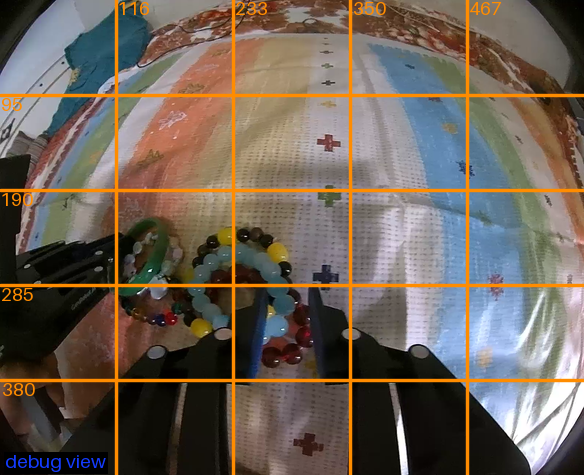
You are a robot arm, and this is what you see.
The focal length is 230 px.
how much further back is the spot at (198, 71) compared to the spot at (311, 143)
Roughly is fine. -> Approximately 91 mm.
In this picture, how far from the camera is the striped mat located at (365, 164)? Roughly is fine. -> Approximately 165 mm.
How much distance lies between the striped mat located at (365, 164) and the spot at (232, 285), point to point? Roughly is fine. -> Approximately 135 mm.
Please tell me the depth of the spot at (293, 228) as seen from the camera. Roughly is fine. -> Approximately 151 mm.
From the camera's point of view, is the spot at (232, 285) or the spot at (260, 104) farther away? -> The spot at (260, 104).
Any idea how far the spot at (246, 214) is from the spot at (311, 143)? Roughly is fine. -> Approximately 82 mm.
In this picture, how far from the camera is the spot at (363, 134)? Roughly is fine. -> Approximately 179 mm.
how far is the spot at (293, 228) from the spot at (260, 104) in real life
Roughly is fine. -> Approximately 155 mm.
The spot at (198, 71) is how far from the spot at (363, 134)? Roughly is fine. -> Approximately 298 mm.
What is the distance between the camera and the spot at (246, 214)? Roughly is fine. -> Approximately 159 mm.
